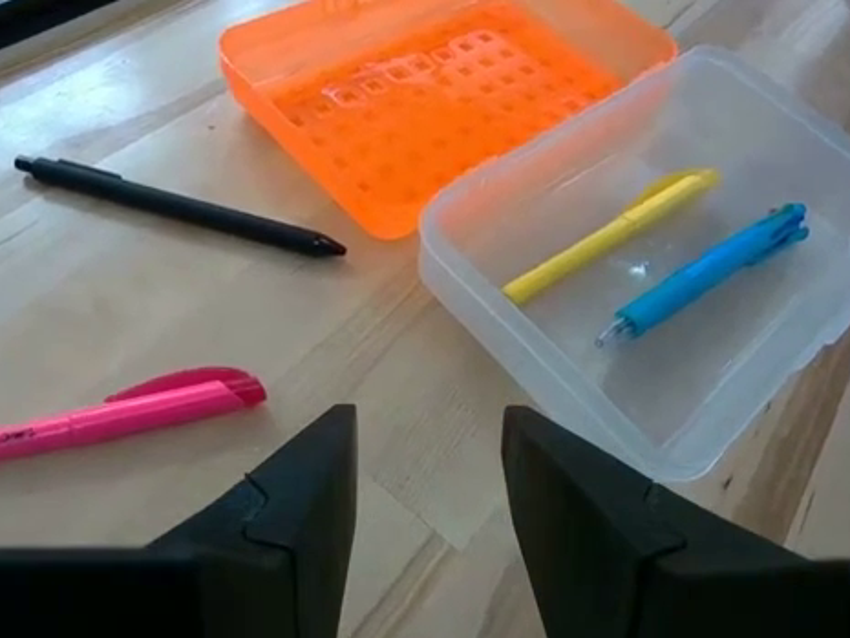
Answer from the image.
what correction lines the end effector up with the black pen at [64, 174]? horizontal and vertical
Answer in centimeters. Round it.
left 15 cm, then up 3 cm
what correction lines the end effector up with the yellow pen at [679, 189]? horizontal and vertical
Answer in centimeters. Round it.
right 13 cm, then up 2 cm
what correction lines the end effector up with the blue pen at [775, 231]? horizontal and vertical
Answer in centimeters. Round it.
right 17 cm, then up 1 cm
Sideways adjustment for the pink highlighter (centimeters)? Round it.
left 8 cm
